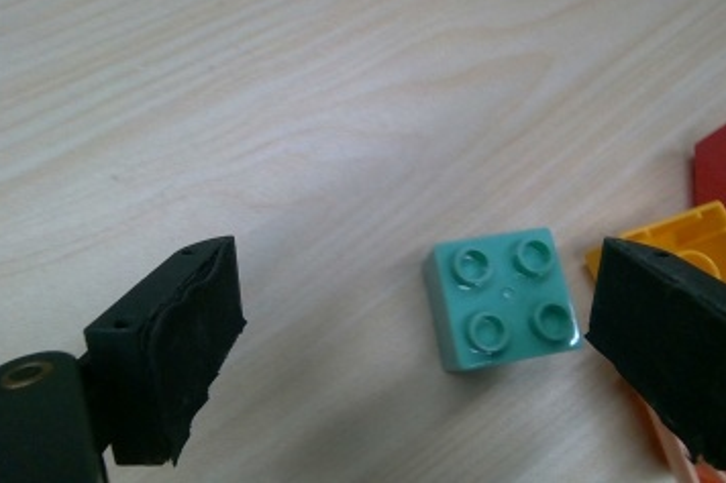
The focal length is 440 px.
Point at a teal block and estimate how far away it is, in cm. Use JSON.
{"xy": [498, 294], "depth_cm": 11.1}
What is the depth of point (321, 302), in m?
0.125
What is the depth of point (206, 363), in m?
0.080
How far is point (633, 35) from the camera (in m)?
0.161
